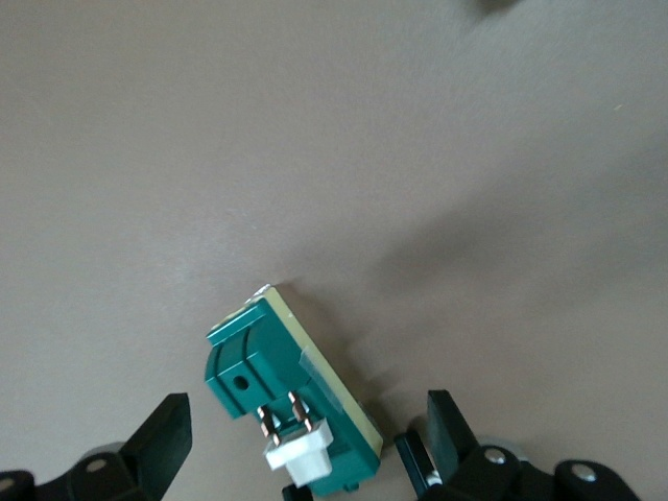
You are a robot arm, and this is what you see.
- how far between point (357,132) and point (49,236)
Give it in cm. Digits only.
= 23
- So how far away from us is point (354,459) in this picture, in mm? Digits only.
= 225
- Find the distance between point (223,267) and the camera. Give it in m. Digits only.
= 0.25
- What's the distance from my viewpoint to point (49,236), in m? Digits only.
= 0.28
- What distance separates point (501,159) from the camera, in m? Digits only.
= 0.19
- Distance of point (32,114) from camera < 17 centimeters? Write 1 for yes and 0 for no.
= 0
